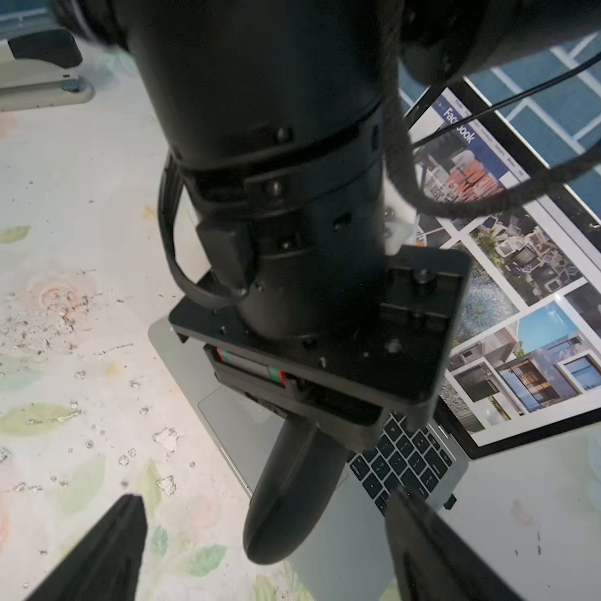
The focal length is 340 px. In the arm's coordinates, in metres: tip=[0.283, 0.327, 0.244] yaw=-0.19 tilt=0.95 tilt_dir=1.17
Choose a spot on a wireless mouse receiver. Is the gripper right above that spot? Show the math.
Wireless mouse receiver: at (450, 502)
Going straight down, the gripper lands at: (186, 493)
Error right in the image ~ 0.275 m
Error up in the image ~ -0.007 m
Image right, in the arm's axes = (cos(yaw), sin(yaw)) = (cos(-0.19), sin(-0.19)) = (0.982, -0.189)
Image up, in the arm's axes = (-sin(yaw), cos(yaw)) = (0.189, 0.982)
Move = error right * image right + error up * image up = 0.275 * (0.982, -0.189) + (-0.007) * (0.189, 0.982) = (0.269, -0.059) m
Target = tip + move = (0.283, 0.327) + (0.269, -0.059) = (0.552, 0.268) m
Distance to move = sqrt(0.269**2 + (-0.059)**2) = 0.275 m
Lined up (within 0.02 m)? 0.275 >= 0.02, so no
